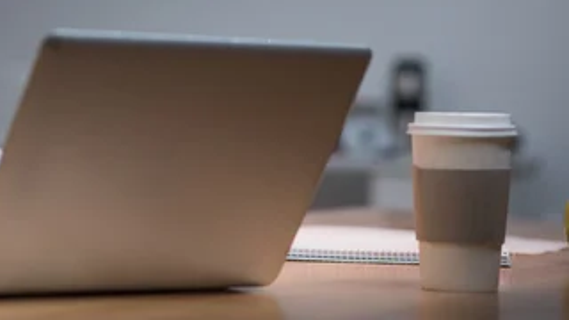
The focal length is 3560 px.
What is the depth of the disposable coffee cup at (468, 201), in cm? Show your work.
Endpoints: (461, 111), (461, 291)
Real size ≈ 13.9 cm
Size in the image = 291 - 111 = 180 px
Distance = focal length × real size / size in the image = 3560 × 13.9 / 180 = 274.9 cm
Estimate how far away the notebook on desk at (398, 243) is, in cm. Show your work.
Endpoints: (291, 243), (508, 249)
Real size ≈ 18.7 cm
Size in the image = √((508 - 291)² + (249 - 243)²) = 217 px
Distance = focal length × real size / size in the image = 3560 × 18.7 / 217 = 306.8 cm
